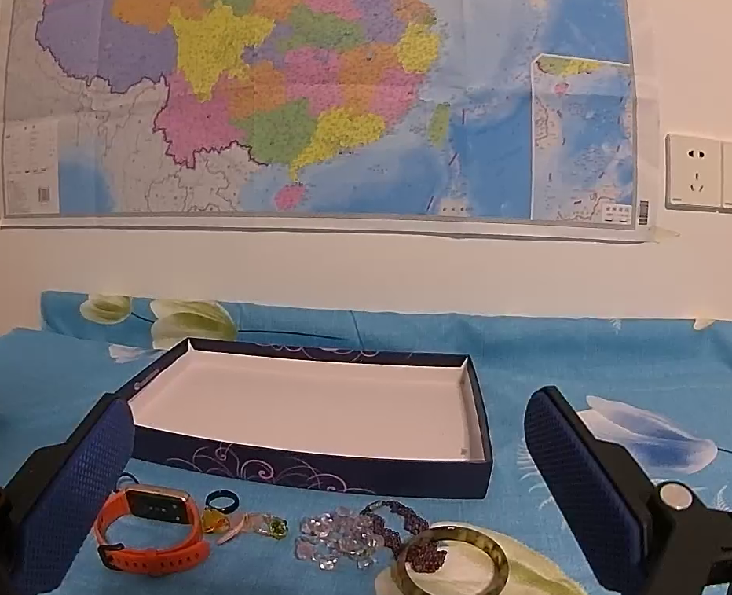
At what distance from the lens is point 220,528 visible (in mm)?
259

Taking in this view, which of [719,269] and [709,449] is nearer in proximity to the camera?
[709,449]

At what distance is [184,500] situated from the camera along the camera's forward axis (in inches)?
10.20

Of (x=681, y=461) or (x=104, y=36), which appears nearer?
(x=681, y=461)

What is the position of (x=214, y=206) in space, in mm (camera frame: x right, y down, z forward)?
(-186, -111, 563)

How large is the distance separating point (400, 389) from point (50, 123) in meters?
0.61

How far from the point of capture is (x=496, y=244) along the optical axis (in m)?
0.54

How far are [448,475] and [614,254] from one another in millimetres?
367

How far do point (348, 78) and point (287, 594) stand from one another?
495 millimetres

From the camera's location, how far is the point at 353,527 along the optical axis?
0.28 meters

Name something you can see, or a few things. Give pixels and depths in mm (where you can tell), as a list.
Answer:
- orange watch [151, 533]: 250 mm
- bangle [454, 568]
- open navy box [316, 419]: 404 mm

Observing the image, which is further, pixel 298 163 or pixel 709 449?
pixel 298 163

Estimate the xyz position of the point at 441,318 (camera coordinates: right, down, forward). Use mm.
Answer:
(86, 25, 548)

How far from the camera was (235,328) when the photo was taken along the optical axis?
0.57 m

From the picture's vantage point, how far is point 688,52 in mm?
445

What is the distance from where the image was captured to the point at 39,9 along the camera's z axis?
1.706 ft

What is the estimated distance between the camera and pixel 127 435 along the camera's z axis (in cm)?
9.9

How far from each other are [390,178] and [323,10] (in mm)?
215
